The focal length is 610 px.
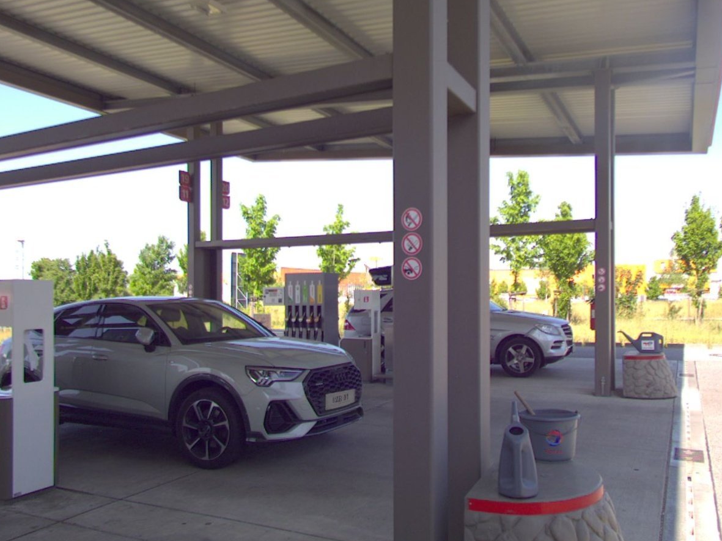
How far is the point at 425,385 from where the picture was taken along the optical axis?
10296 mm

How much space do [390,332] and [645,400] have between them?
519cm

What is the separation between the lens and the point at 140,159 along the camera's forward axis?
4.55 m

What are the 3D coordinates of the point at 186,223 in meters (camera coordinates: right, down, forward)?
(-3.58, -0.93, 12.52)

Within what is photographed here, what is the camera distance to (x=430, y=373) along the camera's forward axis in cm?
1048

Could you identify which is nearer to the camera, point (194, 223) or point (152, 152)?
point (152, 152)

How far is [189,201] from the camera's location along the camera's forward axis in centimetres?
1264

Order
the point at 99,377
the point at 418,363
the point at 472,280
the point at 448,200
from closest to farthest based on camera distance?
the point at 448,200
the point at 99,377
the point at 418,363
the point at 472,280

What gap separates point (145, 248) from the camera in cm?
4041

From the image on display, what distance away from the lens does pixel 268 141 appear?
401cm

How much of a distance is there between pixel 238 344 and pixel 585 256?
89.9ft

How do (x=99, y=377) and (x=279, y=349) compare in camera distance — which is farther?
(x=99, y=377)

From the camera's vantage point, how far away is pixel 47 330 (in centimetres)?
474

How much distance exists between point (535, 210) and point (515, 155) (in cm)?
943

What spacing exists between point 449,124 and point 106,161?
3183 millimetres

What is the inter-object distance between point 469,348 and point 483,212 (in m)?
13.9

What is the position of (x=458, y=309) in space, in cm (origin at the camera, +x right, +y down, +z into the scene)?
(184, 73, 1157)

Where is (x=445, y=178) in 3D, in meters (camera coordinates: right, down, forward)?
(0.37, -0.39, 2.66)

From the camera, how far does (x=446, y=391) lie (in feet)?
32.1

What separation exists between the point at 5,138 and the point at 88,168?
2.39 ft

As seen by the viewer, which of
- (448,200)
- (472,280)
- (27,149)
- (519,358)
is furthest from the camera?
(472,280)

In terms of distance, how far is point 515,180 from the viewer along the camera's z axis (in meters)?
24.3

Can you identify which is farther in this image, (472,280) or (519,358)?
(472,280)
